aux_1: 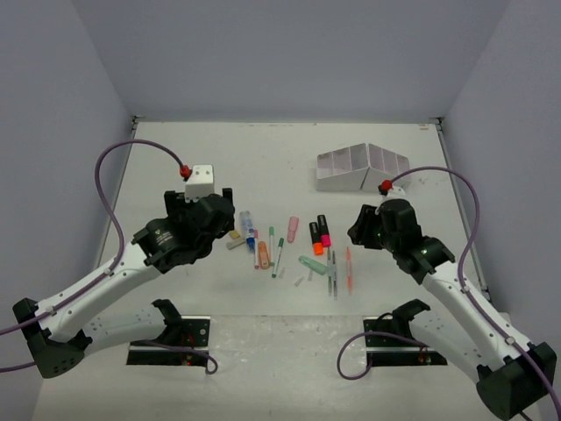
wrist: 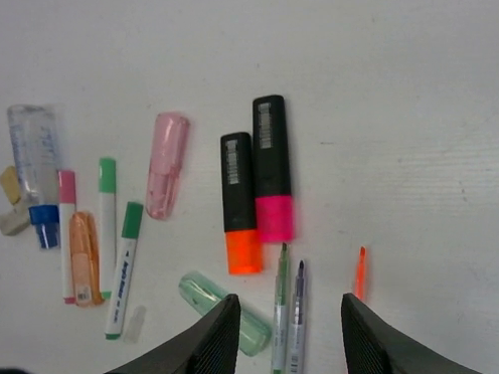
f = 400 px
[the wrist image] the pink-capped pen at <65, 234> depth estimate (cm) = 35.5
